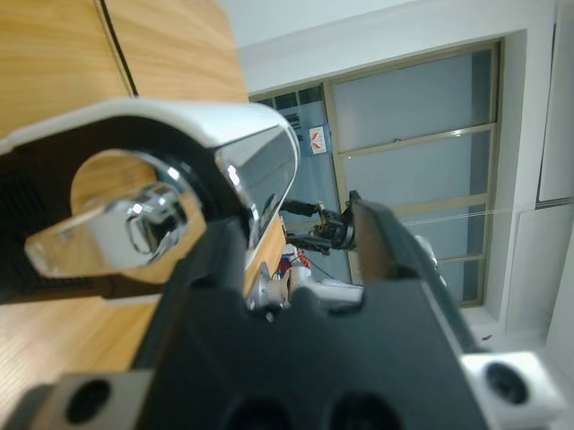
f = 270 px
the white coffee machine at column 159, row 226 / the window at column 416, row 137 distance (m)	2.231
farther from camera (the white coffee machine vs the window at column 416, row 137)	window
